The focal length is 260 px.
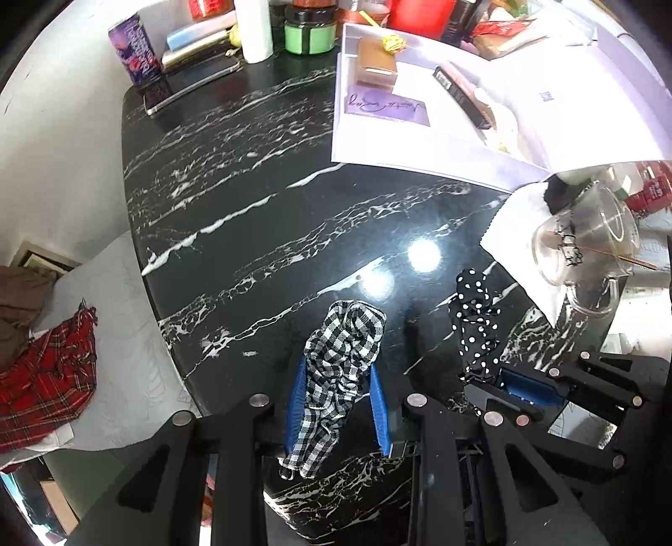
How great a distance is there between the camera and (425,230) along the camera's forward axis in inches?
8.29

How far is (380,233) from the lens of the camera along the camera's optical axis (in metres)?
0.206

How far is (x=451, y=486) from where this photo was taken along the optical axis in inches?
1.65

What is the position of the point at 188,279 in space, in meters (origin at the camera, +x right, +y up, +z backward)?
(-0.120, 0.004, -0.187)

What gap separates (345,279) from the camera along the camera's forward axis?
19.7 centimetres

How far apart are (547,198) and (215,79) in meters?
0.460

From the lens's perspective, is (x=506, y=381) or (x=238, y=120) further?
(x=238, y=120)

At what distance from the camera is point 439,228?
0.212m

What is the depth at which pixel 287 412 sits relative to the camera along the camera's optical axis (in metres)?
0.075

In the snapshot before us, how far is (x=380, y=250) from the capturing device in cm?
20.4

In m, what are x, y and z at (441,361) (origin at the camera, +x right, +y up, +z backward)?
(0.086, -0.063, -0.190)

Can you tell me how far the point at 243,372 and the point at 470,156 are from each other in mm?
260

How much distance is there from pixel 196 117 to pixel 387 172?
227 mm

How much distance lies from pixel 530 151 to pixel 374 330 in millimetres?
279

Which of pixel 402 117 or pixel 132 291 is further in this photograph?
pixel 132 291

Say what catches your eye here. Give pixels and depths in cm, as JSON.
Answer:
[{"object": "black marble table", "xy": [261, 235], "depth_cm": 19.8}, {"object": "checked scrunchie", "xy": [342, 361], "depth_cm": 10.3}]

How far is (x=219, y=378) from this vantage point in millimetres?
175

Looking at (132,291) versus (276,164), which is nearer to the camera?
(276,164)
